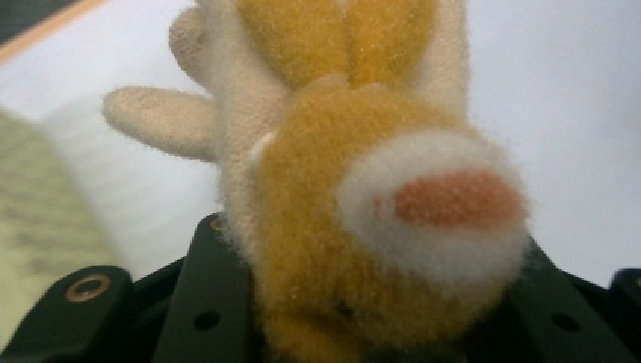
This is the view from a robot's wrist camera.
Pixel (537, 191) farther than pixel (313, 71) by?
13.8 centimetres
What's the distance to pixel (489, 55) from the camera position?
23.4 centimetres
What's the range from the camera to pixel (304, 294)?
6.1 centimetres
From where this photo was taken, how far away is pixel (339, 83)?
7.1 centimetres
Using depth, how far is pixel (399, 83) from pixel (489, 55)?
20.3 centimetres
